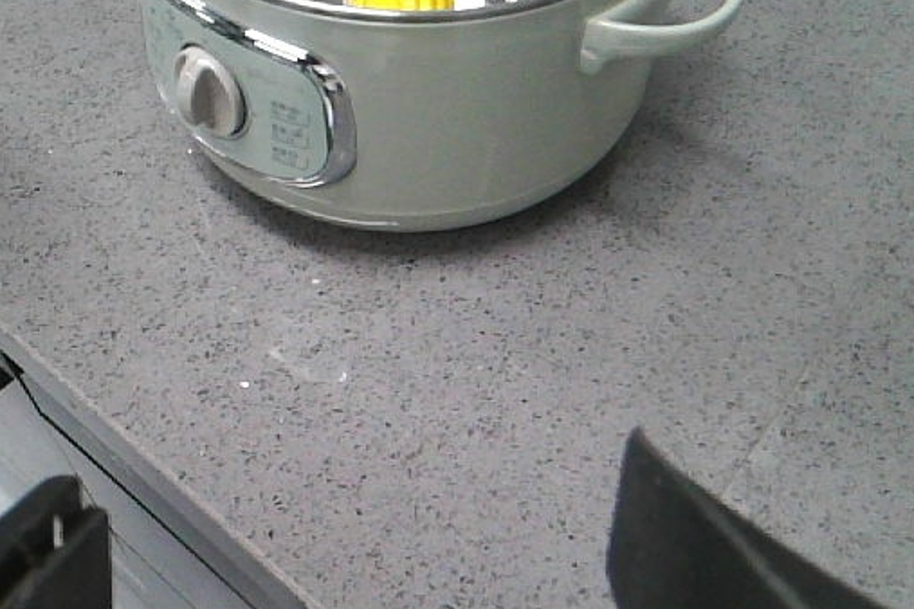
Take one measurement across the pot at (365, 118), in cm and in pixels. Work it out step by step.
Real size: about 21.7 cm
Opposite edges: (148, 54), (662, 54)
Size in the image = 662 - 148 = 514 px
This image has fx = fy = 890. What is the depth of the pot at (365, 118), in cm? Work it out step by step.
Depth = focal length * real size / size in the image = 890 * 21.7 / 514 = 37.6 cm
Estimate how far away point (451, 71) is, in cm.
33.2
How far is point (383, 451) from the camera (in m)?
0.361
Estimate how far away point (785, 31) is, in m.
0.518
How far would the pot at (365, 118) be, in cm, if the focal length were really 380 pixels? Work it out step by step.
Depth = focal length * real size / size in the image = 380 * 21.7 / 514 = 16.0 cm
